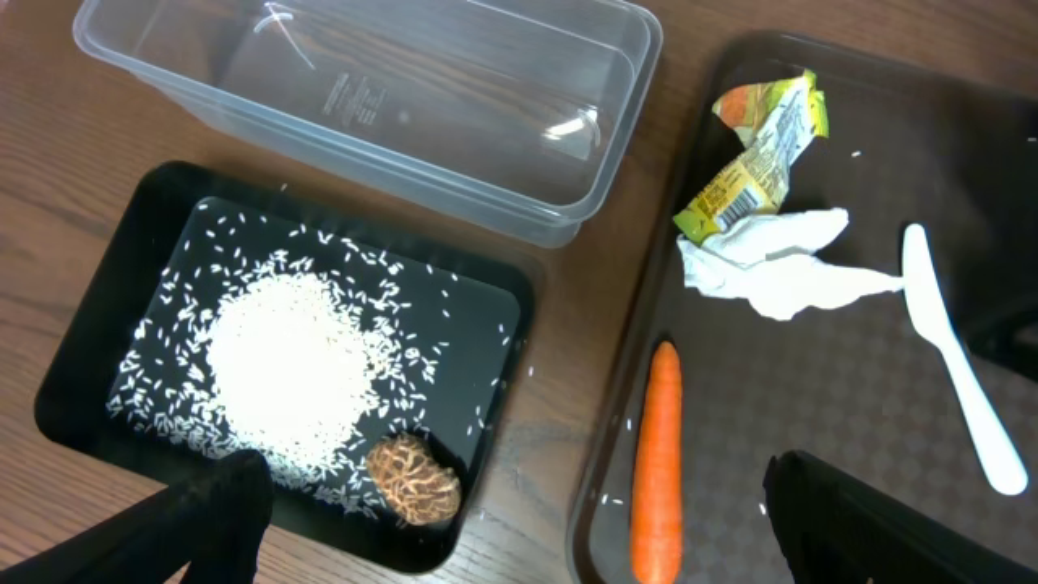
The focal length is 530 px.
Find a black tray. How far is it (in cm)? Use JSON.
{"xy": [823, 383], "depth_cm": 33.7}
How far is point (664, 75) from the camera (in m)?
0.387
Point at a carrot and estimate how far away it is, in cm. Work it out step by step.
Position in the image: (657, 463)
Edge pixels: (636, 463), (680, 463)
Size in pixels = 680 - 636 = 44 px
Real size ~ 2.6 cm
Depth = focal length * real size / size in pixels = 530 * 2.6 / 44 = 31.3 cm
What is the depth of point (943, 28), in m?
0.387
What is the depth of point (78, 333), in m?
0.328
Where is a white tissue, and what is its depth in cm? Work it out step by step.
Position in the image: (754, 265)
Edge pixels: (776, 216), (800, 310)
Size in pixels = sqrt((800 - 776)**2 + (310 - 216)**2) = 97 px
Real size ~ 6.0 cm
Depth = focal length * real size / size in pixels = 530 * 6.0 / 97 = 32.8 cm
